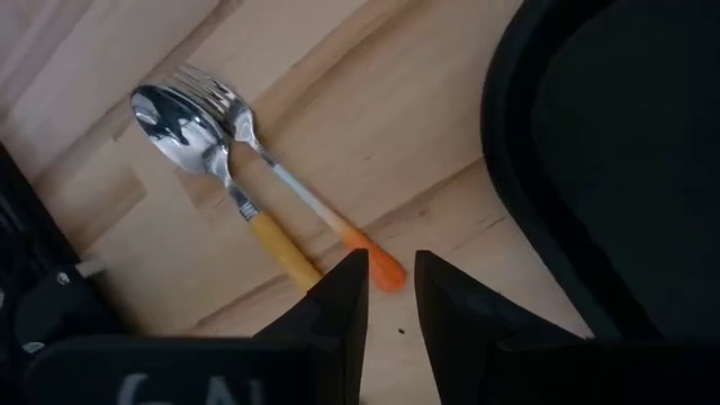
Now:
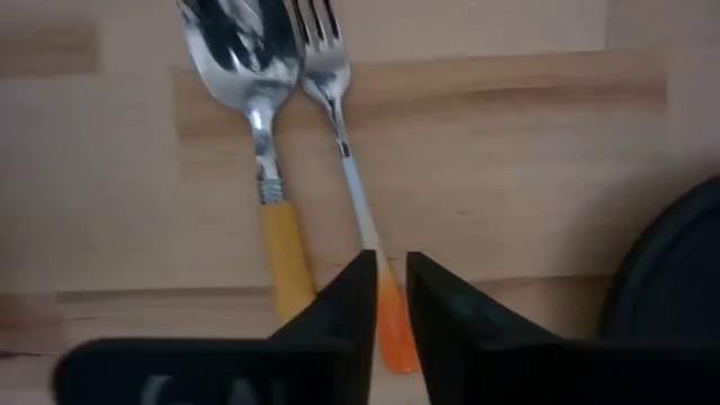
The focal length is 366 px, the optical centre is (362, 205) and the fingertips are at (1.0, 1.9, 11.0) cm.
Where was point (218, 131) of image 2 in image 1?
[209, 192]
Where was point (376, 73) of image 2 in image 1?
[265, 100]
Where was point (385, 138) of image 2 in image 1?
[295, 138]
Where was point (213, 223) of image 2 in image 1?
[235, 246]
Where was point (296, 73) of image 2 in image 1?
[223, 132]
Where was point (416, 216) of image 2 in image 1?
[341, 177]
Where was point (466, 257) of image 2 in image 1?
[391, 187]
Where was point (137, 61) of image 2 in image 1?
[156, 178]
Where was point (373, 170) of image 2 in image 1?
[300, 162]
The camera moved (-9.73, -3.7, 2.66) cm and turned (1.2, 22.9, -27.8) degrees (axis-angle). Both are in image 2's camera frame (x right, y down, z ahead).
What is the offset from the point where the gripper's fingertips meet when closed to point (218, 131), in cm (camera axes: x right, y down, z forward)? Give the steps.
Same point in image 1: (209, 192)
Lens distortion: small
With the camera's turn undone = (209, 192) rotated by (-1.2, -22.9, 27.8) degrees = (30, 64)
Parallax in x = 30 − 218 = -188 px
Pixels from centre = 30 − 362 = -332 px
Depth = (focal length × move right − pixels from centre × move ahead) / parallax = (366 × (-9.73) − (-332) × 2.66) / (-188) = (-3561.18 − (-883.12)) / (-188) = -2678.06 / (-188) = 14.2 cm
Right of the camera = (x − centre x) × depth / focal length = (218 − 362) × 14.2 / 366 = -5.6 cm
Down from the camera = (y − centre y) × depth / focal length = (131 − 205) × 14.2 / 366 = -2.9 cm
Offset = (right, down, depth) − fingertips = (-5.6, -2.9, 14.2) − (1.0, 1.9, 11.0) = (-6.6, -4.8, 3.2) cm
Between the fingers? no
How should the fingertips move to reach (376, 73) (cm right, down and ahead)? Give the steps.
Same point in image 1: (265, 100)
Lens distortion: small
With the camera's turn undone = (265, 100) rotated by (-1.2, -22.9, 27.8) degrees = (164, 13)
Parallax in x = 164 − 376 = -212 px
Pixels from centre = 164 − 362 = -198 px
Depth = (focal length × move right − pixels from centre × move ahead) / parallax = (366 × (-9.73) − (-198) × 2.66) / (-212) = (-3561.18 − (-526.68)) / (-212) = -3034.5 / (-212) = 14.3 cm
Right of the camera = (x − centre x) × depth / focal length = (376 − 362) × 14.3 / 366 = 0.5 cm
Down from the camera = (y − centre y) × depth / focal length = (73 − 205) × 14.3 / 366 = -5.2 cm
Offset = (right, down, depth) − fingertips = (0.5, -5.2, 14.3) − (1.0, 1.9, 11.0) = (-0.5, -7.1, 3.3) cm
Between the fingers? no
